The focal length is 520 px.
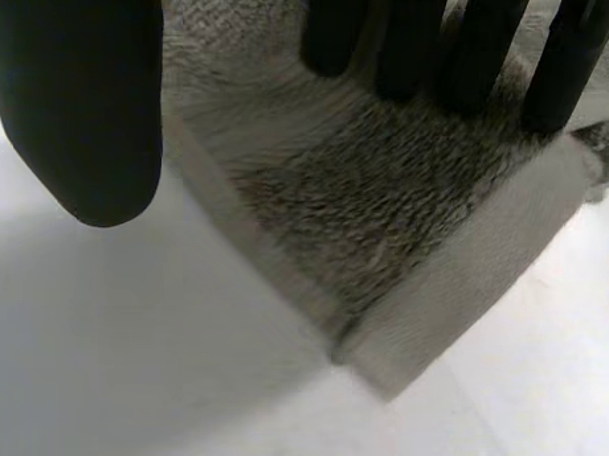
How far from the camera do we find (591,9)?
0.108 meters

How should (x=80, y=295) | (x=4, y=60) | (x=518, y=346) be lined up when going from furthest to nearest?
(x=518, y=346), (x=80, y=295), (x=4, y=60)

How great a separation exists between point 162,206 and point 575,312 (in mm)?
155

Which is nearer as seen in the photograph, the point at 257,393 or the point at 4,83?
the point at 4,83

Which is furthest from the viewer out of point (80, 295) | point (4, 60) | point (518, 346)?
point (518, 346)

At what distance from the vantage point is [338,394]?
0.394 feet

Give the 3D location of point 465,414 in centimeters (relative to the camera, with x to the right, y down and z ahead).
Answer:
(4.3, 5.0, 13.8)

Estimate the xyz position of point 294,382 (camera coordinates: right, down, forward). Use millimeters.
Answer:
(-2, 33, 116)

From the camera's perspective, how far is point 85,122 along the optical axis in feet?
0.234

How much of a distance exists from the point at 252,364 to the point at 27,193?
6.2cm

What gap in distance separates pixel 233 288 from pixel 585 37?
101 millimetres

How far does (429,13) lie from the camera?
0.414ft

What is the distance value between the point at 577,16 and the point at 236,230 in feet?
0.311

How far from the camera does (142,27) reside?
65 mm

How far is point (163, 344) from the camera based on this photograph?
0.111m

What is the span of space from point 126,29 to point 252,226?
0.072 meters

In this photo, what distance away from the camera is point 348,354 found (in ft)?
0.414

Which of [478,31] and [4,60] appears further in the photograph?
[478,31]

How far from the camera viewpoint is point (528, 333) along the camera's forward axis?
17.0cm

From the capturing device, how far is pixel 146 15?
65 mm

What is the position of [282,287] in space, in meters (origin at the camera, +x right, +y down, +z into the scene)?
(-0.005, 0.015, 0.131)

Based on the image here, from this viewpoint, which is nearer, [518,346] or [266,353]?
[266,353]
